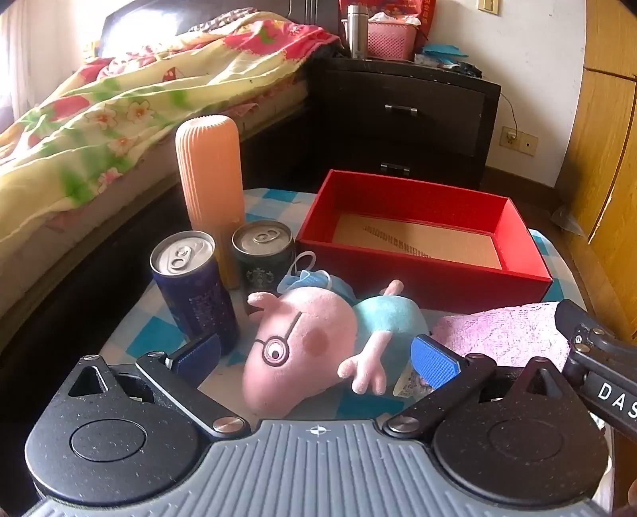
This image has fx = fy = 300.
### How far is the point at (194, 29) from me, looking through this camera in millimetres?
839

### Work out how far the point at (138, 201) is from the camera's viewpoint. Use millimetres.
358

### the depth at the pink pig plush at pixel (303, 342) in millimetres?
188

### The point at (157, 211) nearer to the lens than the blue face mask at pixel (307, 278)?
No

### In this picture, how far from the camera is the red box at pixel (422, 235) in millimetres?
410

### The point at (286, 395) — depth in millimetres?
186

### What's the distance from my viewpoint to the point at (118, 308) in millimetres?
304

